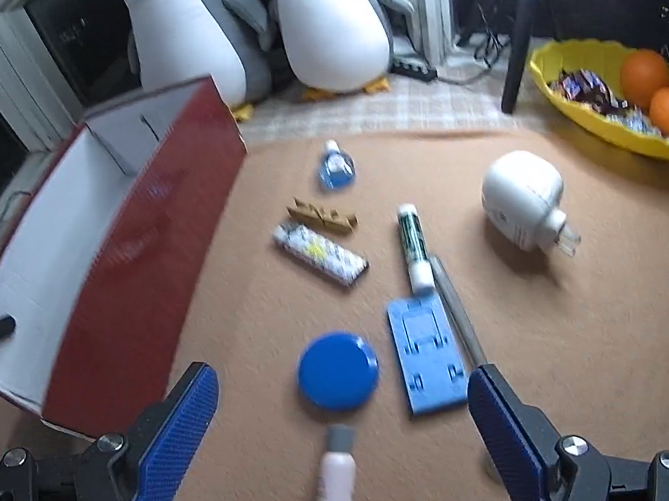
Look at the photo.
If the robot picked up the wooden clip near (321, 216), it would carry it to the blue flat stand near (427, 355) by moving it to the right in the frame.
Horizontal move in the image needed to bring the patterned bar near (321, 254) to the blue flat stand near (427, 355): right.
The displacement taking the blue round lid near (336, 371) to the wooden clip near (321, 216), expressed in the camera's left/right, up/down and forward/back, is 0.012 m to the left, 0.104 m up and 0.073 m forward.
toward the small white bottle near (333, 488), the camera-relative depth direction for the green-white tube near (415, 244): closer
